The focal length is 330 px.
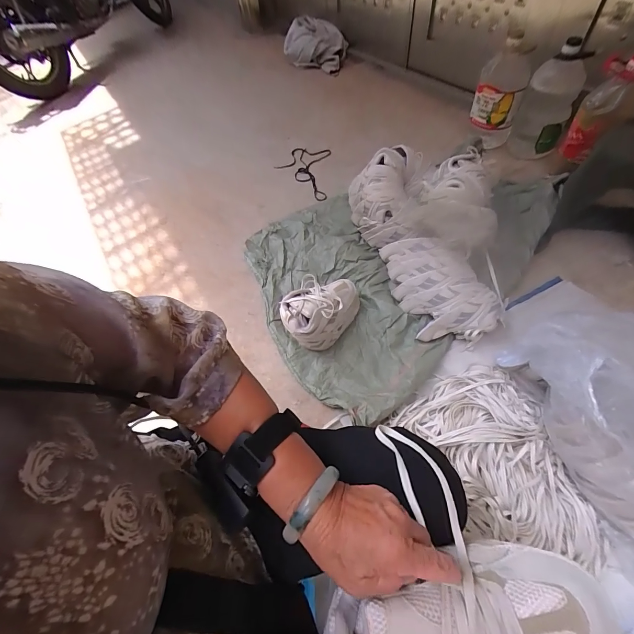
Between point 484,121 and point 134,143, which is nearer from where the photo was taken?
point 484,121

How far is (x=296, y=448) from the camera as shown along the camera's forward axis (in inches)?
11.03

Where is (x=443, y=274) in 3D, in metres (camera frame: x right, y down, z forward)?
(0.325, -0.108, 0.839)

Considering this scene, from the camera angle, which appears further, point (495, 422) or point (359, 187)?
point (359, 187)

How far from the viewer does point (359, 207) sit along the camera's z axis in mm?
1061

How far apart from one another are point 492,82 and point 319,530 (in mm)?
1571

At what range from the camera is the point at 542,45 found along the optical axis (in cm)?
112.0

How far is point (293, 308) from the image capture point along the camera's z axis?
80.0 centimetres

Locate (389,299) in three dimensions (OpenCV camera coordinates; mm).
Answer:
(206, -50, 923)

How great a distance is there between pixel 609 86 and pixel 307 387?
1.21 metres

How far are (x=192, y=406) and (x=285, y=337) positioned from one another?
25.74 inches

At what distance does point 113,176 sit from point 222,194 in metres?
0.62

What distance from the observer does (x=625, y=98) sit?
90.6 cm

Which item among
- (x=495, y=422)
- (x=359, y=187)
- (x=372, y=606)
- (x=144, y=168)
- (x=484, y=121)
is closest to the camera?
(x=372, y=606)

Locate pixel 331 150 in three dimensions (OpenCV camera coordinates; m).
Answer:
(0.063, -0.731, 1.437)

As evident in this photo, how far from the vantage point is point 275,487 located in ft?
0.85

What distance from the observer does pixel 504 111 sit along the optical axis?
1170mm

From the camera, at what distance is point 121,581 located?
0.17 metres

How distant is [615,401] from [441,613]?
1.473 feet

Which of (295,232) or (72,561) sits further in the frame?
(295,232)

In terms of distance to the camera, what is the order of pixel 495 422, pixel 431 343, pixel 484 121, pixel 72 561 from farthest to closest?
1. pixel 484 121
2. pixel 431 343
3. pixel 495 422
4. pixel 72 561

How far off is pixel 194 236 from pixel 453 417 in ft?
3.57

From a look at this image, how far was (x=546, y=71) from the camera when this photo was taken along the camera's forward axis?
106.4 centimetres
